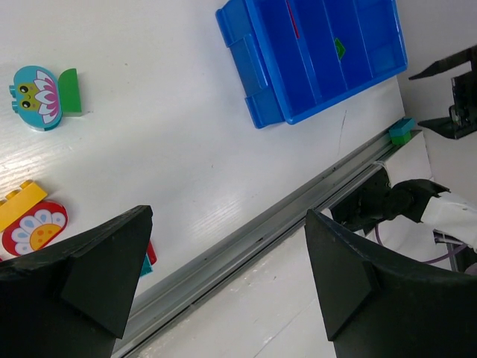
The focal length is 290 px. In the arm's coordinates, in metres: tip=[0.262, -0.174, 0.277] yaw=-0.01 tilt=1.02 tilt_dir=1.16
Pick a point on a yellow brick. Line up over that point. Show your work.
Yellow brick: pixel (20, 201)
Going straight down, the gripper lands at: (122, 197)
Offset right in the image ≈ -0.105 m
Offset up in the image ≈ -0.001 m
Image right, in the arm's axes = (cos(yaw), sin(yaw)) = (cos(-0.01), sin(-0.01)) = (1.000, -0.010)
Image up, in the arm's axes = (-sin(yaw), cos(yaw)) = (0.010, 1.000)
Move = offset right × image right + offset up × image up = -0.105 × (1.000, -0.010) + (-0.001) × (0.010, 1.000) = (-0.105, 0.000) m
New position = tip + move = (0.262, -0.174) + (-0.105, 0.000) = (0.157, -0.174) m
Distance to move = √((-0.105)² + 0.000²) = 0.105 m
Already lined up (within 0.02 m)? 0.105 ≥ 0.02, so no
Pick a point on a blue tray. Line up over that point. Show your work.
Blue tray: pixel (292, 33)
Going straight down, the gripper lands at: (122, 197)
Offset right in the image ≈ 0.229 m
Offset up in the image ≈ 0.250 m
Image right, in the arm's axes = (cos(yaw), sin(yaw)) = (cos(-0.01), sin(-0.01)) = (1.000, -0.010)
Image up, in the arm's axes = (-sin(yaw), cos(yaw)) = (0.010, 1.000)
Move = offset right × image right + offset up × image up = 0.229 × (1.000, -0.010) + 0.250 × (0.010, 1.000) = (0.232, 0.248) m
New position = tip + move = (0.262, -0.174) + (0.232, 0.248) = (0.494, 0.074) m
Distance to move = √(0.232² + 0.248²) = 0.340 m
Already lined up (within 0.02 m)? 0.340 ≥ 0.02, so no
